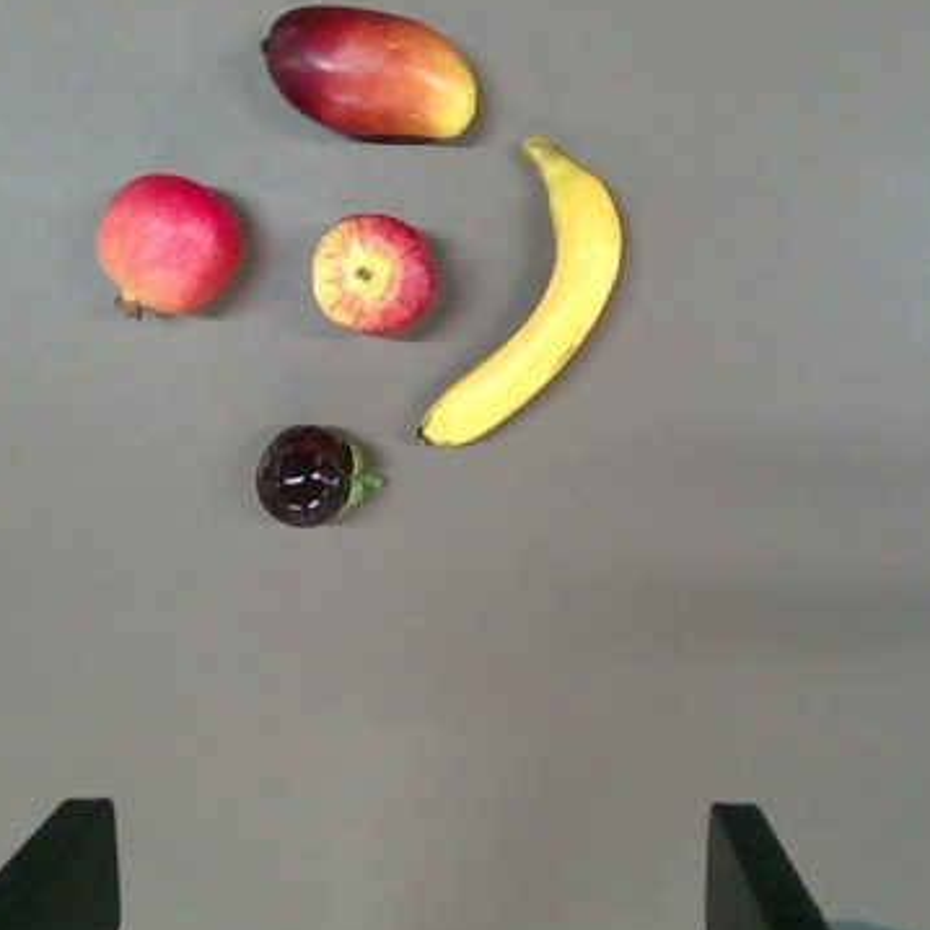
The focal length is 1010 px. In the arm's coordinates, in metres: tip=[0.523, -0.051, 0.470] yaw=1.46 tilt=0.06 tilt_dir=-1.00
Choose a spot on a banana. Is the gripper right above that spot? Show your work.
Banana: at (532, 356)
Where the gripper would land: (494, 480)
Error right in the image ≈ 0.025 m
Error up in the image ≈ 0.078 m
Image right, in the arm's axes = (cos(yaw), sin(yaw)) = (cos(1.46), sin(1.46)) = (0.111, 0.994)
Image up, in the arm's axes = (-sin(yaw), cos(yaw)) = (-0.994, 0.111)
Move = error right · image right + error up · image up = 0.025 · (0.111, 0.994) + 0.078 · (-0.994, 0.111) = (-0.075, 0.034) m
New position = tip + move = (0.523, -0.051) + (-0.075, 0.034) = (0.448, -0.017) m
Distance to move = √((-0.075)² + 0.034²) = 0.082 m
Lined up (within 0.02 m)? 0.082 ≥ 0.02, so no
